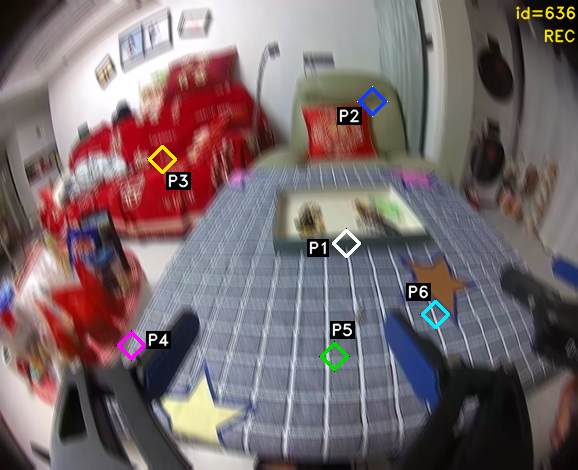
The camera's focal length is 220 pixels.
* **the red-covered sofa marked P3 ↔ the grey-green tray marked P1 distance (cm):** 184.0
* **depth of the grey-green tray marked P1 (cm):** 37.2
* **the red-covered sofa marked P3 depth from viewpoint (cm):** 156.3
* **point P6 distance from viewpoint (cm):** 26.1
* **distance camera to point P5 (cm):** 23.6
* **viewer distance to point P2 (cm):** 120.3
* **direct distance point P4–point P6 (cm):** 44.6
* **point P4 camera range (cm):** 24.3
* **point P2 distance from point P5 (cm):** 155.8
